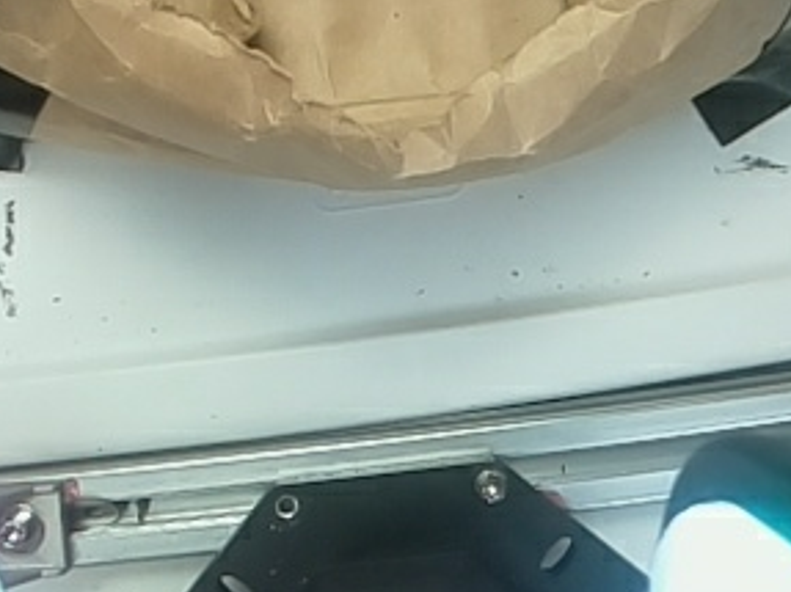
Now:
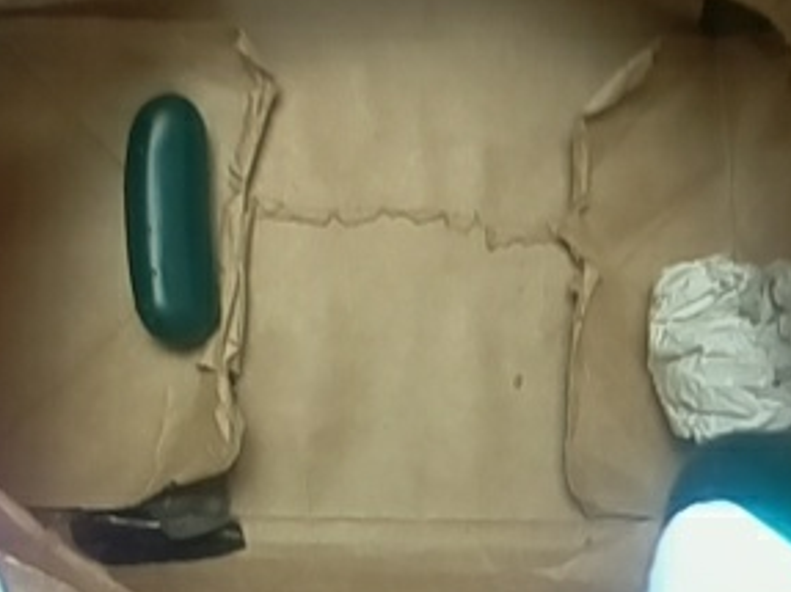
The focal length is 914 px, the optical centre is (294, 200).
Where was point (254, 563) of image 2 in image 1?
[288, 141]
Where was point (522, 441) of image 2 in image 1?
[526, 12]
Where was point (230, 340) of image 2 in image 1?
out of view
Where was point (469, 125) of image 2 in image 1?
out of view
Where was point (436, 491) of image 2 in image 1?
[450, 67]
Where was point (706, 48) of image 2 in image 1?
out of view
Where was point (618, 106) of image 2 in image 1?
out of view
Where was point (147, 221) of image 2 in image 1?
out of view
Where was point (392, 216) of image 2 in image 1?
out of view
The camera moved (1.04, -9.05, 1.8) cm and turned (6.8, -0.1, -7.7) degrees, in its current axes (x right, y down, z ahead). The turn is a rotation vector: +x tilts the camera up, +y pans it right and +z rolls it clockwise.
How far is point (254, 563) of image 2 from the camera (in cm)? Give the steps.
Match in image 1: (288, 141)
Lens distortion: small
Without the rotation = (288, 141) rotated by (-6.8, 0.1, 7.7) degrees = (290, 249)
Parallax in y = 249 - 563 = -314 px
Pixels from centre = 249 - 200 = 49 px
Depth = (focal length * move down - pixels from centre * move ahead) / parallax = (914 * (-9.05) - 49 * 1.8) / (-314) = (-8271.7 - 88.2) / (-314) = -8359.9 / (-314) = 26.6 cm
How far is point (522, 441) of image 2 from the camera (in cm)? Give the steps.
Match in image 1: (526, 12)
Lens distortion: small
Without the rotation = (526, 12) rotated by (-6.8, 0.1, 7.7) degrees = (540, 155)
Parallax in y = 155 - 441 = -286 px
Pixels from centre = 155 - 200 = -45 px
Depth = (focal length * move down - pixels from centre * move ahead) / parallax = (914 * (-9.05) - (-45) * 1.8) / (-286) = (-8271.7 - (-81)) / (-286) = -8190.7 / (-286) = 28.6 cm
